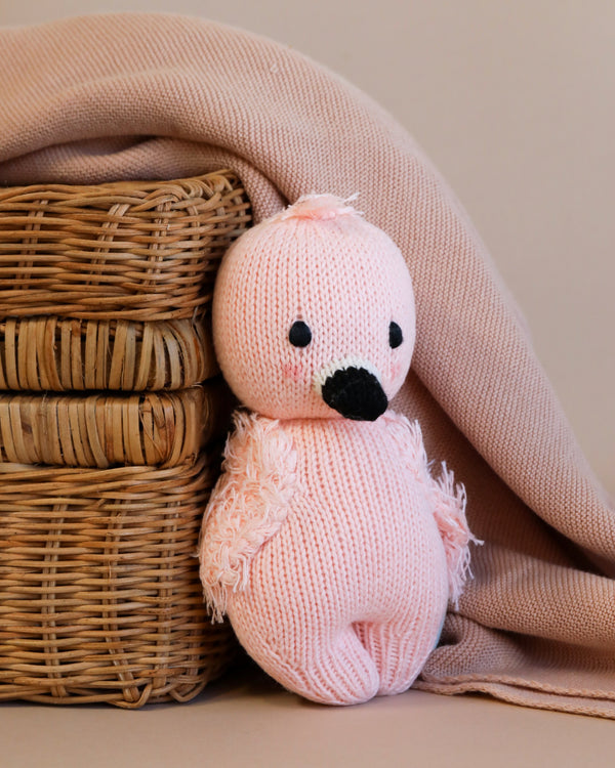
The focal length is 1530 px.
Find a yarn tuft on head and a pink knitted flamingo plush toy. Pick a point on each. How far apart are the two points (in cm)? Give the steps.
Yarn tuft on head: pixel (320, 208), depth ≈ 70.5 cm
Pink knitted flamingo plush toy: pixel (327, 465), depth ≈ 69.2 cm
Difference in the image plane ≈ 11.8 cm
Depth difference = 70.5 − 69.2 = 1.3 cm
Distance = √(difference in the image plane² + depth difference²) = √(11.8² + 1.3²) = 11.9 cm
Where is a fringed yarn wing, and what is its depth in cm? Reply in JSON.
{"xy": [244, 505], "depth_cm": 69.2}
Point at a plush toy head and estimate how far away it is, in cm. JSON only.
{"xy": [314, 313], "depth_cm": 68.2}
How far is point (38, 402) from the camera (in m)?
0.69
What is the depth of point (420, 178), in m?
0.78
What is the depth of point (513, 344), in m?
0.77
